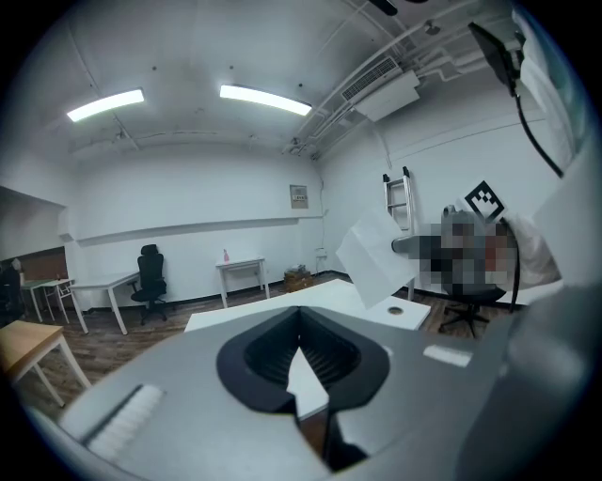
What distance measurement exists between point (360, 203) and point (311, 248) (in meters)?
1.37

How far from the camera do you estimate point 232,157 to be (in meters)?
2.24

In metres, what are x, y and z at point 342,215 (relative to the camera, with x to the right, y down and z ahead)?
(0.878, -0.472, 2.676)

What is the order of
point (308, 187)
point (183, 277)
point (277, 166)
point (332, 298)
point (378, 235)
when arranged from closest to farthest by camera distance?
point (378, 235)
point (332, 298)
point (183, 277)
point (277, 166)
point (308, 187)

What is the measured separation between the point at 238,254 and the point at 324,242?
1849 millimetres

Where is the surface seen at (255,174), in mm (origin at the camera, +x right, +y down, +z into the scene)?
(-783, -1222, 2458)

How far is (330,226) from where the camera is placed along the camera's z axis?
3.00m

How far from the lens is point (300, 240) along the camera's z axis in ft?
9.70

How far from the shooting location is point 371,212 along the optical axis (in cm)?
24.1

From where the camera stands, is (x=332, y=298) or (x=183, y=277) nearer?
(x=332, y=298)

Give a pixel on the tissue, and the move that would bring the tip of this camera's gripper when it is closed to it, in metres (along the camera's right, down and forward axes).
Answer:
(376,259), offset (0.127, -0.019, 0.113)

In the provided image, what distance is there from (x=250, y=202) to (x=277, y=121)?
4.965 ft

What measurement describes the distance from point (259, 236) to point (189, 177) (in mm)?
1600

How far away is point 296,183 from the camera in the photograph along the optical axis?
9.367ft

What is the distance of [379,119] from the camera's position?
1.69 metres

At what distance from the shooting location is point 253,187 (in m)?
2.45

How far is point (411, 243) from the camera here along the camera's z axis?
0.19m

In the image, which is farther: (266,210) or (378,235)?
(266,210)
